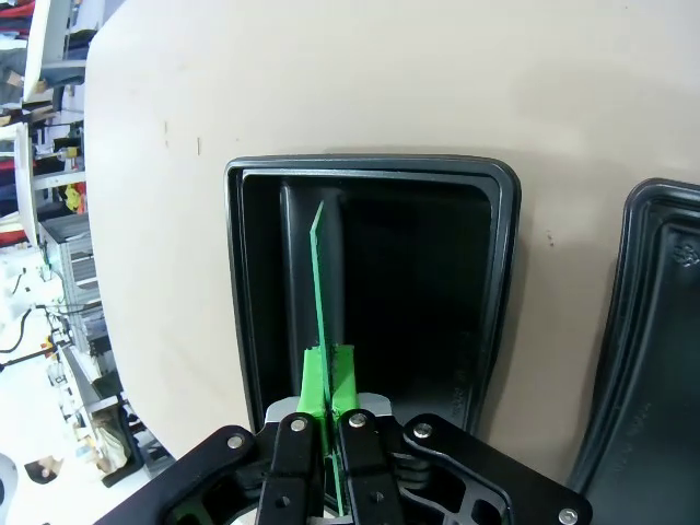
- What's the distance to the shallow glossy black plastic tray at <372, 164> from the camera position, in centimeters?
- 13.1 centimeters
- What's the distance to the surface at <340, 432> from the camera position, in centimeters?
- 9.9 centimeters
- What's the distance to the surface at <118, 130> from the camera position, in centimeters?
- 35.4 centimeters
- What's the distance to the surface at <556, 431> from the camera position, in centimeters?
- 13.7 centimeters
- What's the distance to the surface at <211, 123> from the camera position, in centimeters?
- 23.7 centimeters
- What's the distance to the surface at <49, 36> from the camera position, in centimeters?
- 84.4 centimeters
